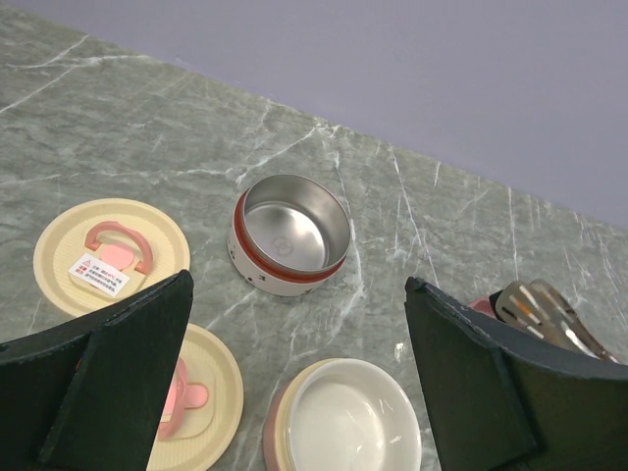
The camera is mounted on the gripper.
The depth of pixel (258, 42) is 469 mm.
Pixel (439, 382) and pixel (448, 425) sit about 12 mm from each other.
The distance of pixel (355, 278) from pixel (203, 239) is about 167 mm.
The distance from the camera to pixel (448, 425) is 100 mm.
